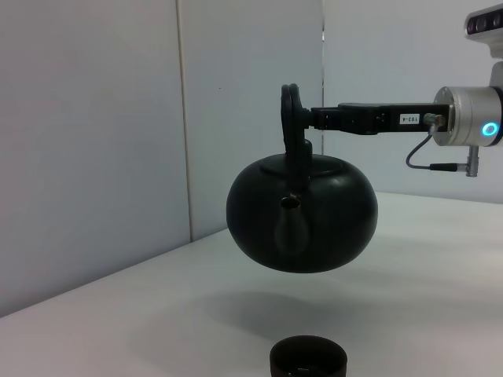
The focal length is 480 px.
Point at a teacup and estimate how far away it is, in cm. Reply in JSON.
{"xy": [308, 360], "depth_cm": 34.1}
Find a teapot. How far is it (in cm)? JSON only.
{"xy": [302, 216], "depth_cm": 34.3}
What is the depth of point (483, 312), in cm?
42.5
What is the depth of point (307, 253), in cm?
34.8
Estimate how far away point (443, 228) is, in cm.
66.6
